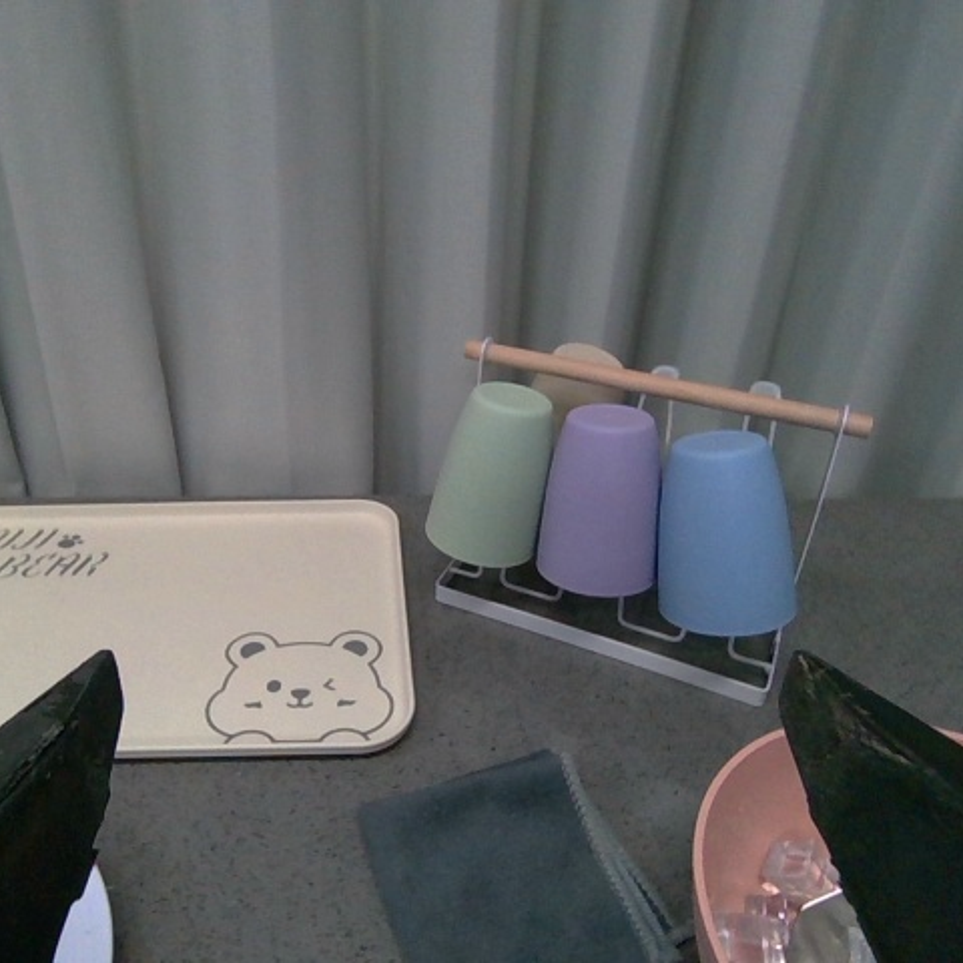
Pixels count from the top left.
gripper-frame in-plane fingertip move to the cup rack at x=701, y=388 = Right: 19 cm, down: 12 cm.
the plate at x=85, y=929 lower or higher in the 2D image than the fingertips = Lower.
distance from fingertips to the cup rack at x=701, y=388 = 45 cm.
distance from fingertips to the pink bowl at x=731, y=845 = 31 cm.
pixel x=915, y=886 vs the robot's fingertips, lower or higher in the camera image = Lower.
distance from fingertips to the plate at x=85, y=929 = 32 cm.
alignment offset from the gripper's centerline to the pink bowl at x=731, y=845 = Right: 15 cm, down: 24 cm.
